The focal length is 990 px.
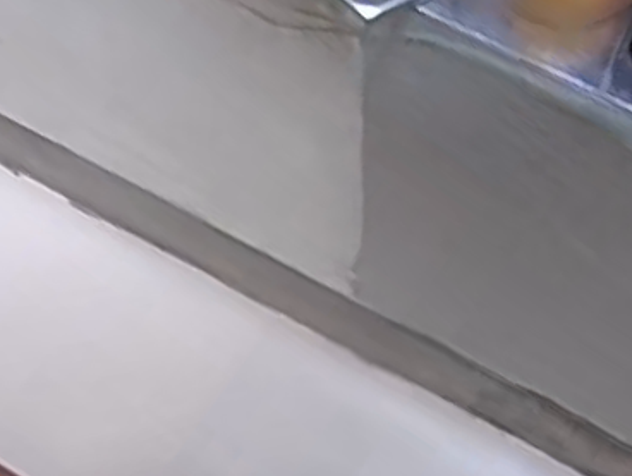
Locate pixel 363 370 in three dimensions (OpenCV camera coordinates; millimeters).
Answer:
(64, 179, 1329)

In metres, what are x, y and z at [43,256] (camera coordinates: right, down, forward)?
(-0.390, 0.028, 1.457)

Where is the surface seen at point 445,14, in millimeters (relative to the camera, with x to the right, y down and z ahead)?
(87, -149, 657)

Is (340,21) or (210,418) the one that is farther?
(210,418)

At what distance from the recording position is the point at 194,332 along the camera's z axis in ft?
4.45

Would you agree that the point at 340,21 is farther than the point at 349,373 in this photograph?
No

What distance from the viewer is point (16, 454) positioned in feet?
4.37

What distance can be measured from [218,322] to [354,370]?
0.20 meters

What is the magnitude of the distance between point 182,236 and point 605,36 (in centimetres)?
83.2

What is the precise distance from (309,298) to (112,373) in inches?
11.35

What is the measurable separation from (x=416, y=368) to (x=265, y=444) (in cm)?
22.5

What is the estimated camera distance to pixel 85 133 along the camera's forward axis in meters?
1.34

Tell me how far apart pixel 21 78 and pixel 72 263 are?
27.2cm

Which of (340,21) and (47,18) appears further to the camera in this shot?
(47,18)

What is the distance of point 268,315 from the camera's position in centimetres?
133.4

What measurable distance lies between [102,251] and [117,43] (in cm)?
33.6

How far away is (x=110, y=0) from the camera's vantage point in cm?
119.5

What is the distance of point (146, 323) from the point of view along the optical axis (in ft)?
4.51

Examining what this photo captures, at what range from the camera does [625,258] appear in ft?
4.42

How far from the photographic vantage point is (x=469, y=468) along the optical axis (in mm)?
1299

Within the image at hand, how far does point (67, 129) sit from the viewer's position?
1.35 metres
